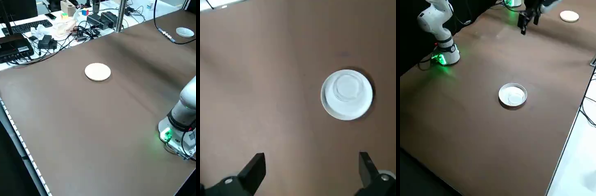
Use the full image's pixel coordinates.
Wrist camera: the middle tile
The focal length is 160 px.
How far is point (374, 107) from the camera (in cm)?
59.5
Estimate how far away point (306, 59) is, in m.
0.583
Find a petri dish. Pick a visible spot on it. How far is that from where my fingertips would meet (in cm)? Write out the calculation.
Where the fingertips would meet: pixel (313, 153), depth ~ 15.6 cm
Petri dish: pixel (346, 87), depth ~ 58.7 cm
Ahead = object depth - fingertip depth = 58.7 - 15.6 = 43.1 cm
Right of the fingertips ~ 9.9 cm
Down from the fingertips ~ -9.3 cm
Straight-line distance = sqrt(ahead**2 + right**2 + down**2) = sqrt(43.1**2 + 9.9**2 + (-9.3)**2) = 45.2 cm
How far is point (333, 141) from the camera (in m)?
0.627
